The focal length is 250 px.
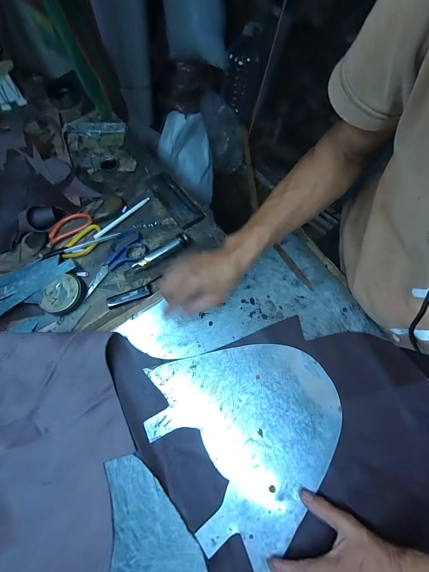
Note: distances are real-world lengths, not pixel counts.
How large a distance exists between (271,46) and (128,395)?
1.67 metres

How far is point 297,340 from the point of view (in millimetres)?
417

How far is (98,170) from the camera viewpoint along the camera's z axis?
59.7 centimetres

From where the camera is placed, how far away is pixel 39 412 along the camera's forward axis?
374 millimetres

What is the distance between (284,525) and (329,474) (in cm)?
9.3

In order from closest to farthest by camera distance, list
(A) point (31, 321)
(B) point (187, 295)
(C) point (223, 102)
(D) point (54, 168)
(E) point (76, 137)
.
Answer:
(B) point (187, 295) → (A) point (31, 321) → (D) point (54, 168) → (E) point (76, 137) → (C) point (223, 102)

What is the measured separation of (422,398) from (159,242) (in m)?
0.52

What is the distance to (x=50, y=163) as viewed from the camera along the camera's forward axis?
0.57 m

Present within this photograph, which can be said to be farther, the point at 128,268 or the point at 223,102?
the point at 223,102

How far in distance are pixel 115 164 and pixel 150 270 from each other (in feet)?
1.03

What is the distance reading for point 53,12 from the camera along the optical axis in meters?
0.51

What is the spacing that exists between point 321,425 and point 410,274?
249 millimetres

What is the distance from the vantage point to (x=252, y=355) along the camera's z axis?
1.344 ft

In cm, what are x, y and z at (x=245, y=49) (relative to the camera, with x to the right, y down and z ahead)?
(15.6, -118.2, 124.6)

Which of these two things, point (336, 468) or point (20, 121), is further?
point (20, 121)

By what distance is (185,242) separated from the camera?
493 millimetres

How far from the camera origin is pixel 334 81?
0.803ft

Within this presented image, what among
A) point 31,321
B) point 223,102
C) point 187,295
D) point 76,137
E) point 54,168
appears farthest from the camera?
point 223,102

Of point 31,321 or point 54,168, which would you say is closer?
point 31,321

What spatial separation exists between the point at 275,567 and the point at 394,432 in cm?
24.8

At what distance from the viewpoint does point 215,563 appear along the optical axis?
1.057 feet

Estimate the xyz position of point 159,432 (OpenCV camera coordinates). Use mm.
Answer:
(-82, 219, 372)

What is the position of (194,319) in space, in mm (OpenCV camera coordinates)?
(-35, 57, 431)
